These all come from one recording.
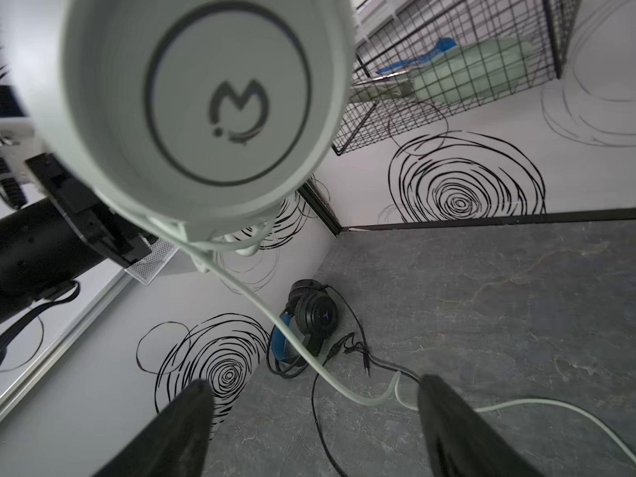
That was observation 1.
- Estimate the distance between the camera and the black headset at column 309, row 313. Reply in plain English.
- It's 0.573 meters away.
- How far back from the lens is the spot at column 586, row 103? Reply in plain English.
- That's 0.366 meters.
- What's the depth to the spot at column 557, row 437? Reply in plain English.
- 0.298 meters, roughly.
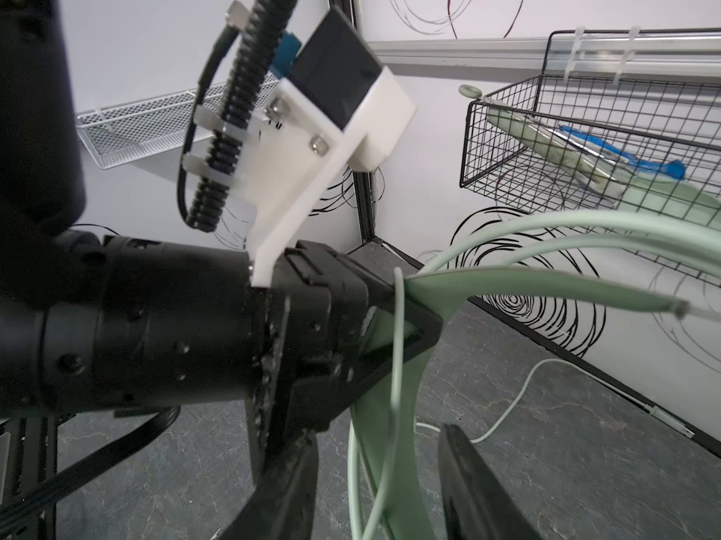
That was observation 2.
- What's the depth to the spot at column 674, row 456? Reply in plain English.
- Close to 0.378 meters.
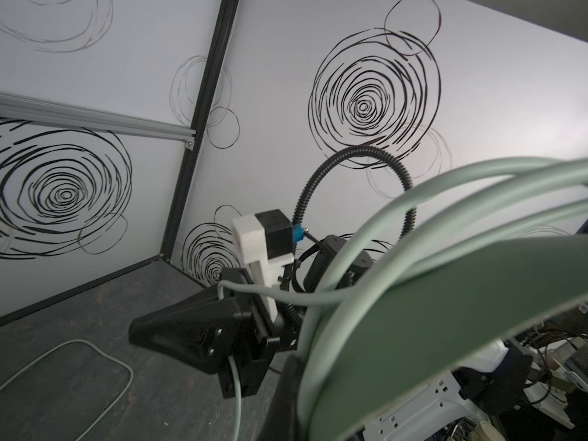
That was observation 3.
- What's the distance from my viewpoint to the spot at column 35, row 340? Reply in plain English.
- It's roughly 0.527 meters from the lens.
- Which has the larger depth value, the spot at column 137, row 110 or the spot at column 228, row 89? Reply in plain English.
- The spot at column 228, row 89 is the more distant one.
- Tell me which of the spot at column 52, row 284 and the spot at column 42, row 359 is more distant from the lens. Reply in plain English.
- The spot at column 52, row 284 is further.
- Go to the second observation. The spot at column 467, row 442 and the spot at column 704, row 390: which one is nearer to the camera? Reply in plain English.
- The spot at column 467, row 442 is nearer.
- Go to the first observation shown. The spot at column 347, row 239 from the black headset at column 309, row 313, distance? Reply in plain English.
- It's about 0.328 meters.
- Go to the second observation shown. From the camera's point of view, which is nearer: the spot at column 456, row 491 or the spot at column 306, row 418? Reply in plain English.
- The spot at column 456, row 491, I think.
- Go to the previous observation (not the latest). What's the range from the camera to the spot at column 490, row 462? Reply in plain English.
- 0.405 meters from the camera.
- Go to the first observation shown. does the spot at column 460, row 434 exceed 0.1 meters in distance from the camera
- No
